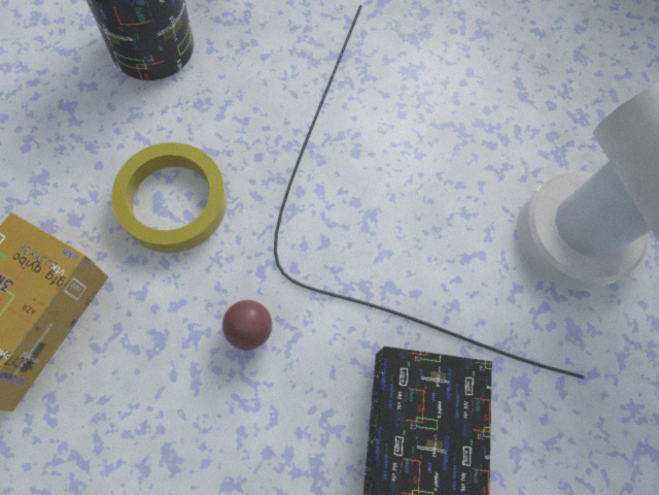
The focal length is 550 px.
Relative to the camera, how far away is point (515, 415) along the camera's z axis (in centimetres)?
47.8

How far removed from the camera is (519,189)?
551 mm

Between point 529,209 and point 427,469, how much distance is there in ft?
0.808

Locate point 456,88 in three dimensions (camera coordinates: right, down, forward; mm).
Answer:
(133, -167, 585)

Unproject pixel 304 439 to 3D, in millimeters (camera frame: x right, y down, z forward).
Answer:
(-21, 160, 457)

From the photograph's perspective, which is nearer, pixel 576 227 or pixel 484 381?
pixel 484 381

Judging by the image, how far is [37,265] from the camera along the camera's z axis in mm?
421

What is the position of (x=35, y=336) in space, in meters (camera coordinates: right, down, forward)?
(-0.231, 0.070, 0.418)

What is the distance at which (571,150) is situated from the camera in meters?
0.571

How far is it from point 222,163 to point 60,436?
28.3 cm

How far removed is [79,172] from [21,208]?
0.208 ft

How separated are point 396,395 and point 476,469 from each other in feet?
0.255

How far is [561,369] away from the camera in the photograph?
19.37 inches

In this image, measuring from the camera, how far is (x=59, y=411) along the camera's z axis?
0.447m

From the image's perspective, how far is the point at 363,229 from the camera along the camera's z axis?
0.524m

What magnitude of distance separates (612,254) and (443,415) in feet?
0.701

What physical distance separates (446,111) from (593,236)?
196 millimetres

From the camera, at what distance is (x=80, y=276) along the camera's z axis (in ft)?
1.438

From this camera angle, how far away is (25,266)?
0.420 metres
